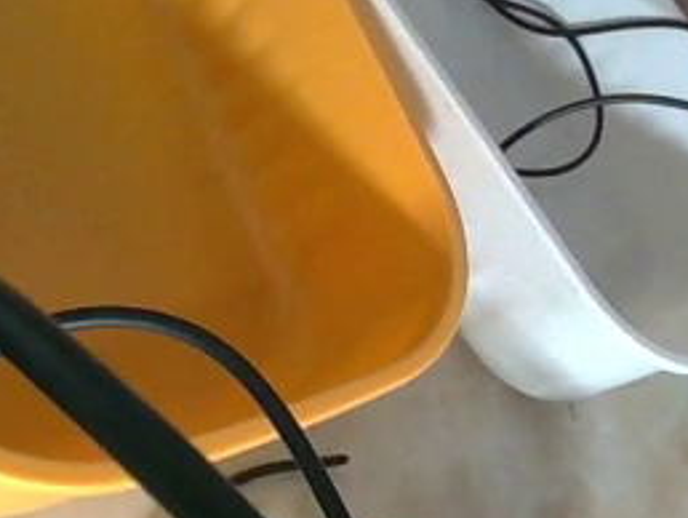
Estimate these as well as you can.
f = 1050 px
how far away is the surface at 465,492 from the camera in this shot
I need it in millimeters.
about 328mm
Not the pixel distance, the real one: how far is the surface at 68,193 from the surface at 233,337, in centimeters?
about 6.0cm
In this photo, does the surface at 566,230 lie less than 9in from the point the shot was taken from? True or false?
false
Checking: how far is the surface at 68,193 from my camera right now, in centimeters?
about 29.2cm
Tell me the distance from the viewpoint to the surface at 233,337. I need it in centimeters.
about 30.1cm
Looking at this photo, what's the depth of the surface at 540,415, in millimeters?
about 364mm
